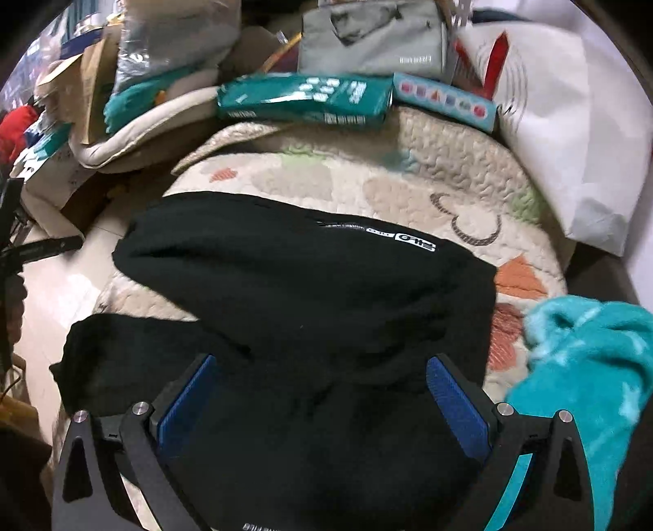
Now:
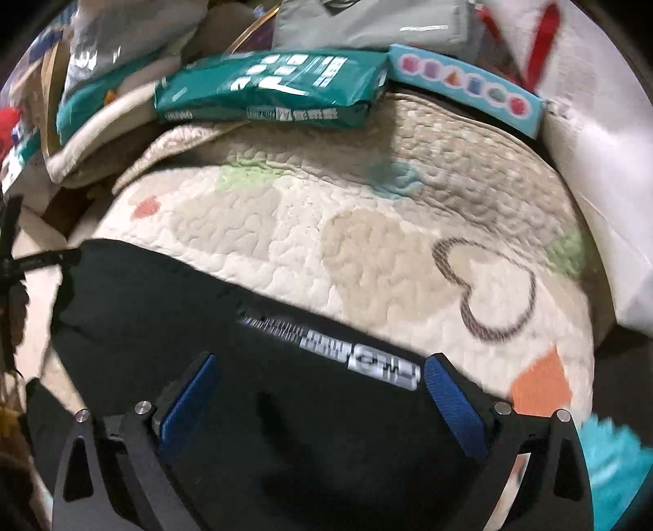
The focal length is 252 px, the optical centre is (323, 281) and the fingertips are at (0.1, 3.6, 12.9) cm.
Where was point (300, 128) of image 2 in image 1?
[339, 129]
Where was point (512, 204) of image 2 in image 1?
[480, 174]
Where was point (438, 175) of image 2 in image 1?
[428, 158]
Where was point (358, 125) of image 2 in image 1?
[377, 127]
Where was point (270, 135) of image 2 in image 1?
[314, 133]
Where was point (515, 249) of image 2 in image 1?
[485, 203]
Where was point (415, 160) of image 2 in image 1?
[413, 149]
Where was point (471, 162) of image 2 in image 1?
[450, 149]
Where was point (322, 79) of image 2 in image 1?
[354, 97]
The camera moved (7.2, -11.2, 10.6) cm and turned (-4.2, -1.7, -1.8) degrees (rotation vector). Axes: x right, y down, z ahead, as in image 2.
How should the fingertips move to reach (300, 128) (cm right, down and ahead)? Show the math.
Match in image 1: (339, 129)
Lens distortion: too large to triangulate
Depth ≈ 24.8 cm
Right of the camera ≈ -2.6 cm
Down from the camera ≈ -17.4 cm
From the fingertips = (right, down, depth) - fingertips = (-2.6, -17.4, 24.8) - (0.1, 3.6, 12.9) = (-2.7, -21.0, 11.9) cm
Between the fingers? no
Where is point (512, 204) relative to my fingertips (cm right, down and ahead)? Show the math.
Match in image 1: (480, 174)
Lens distortion: too large to triangulate
Depth ≈ 21.4 cm
Right of the camera ≈ 21.3 cm
Down from the camera ≈ -8.7 cm
From the fingertips = (right, down, depth) - fingertips = (21.3, -8.7, 21.4) - (0.1, 3.6, 12.9) = (21.2, -12.3, 8.5) cm
Between the fingers? no
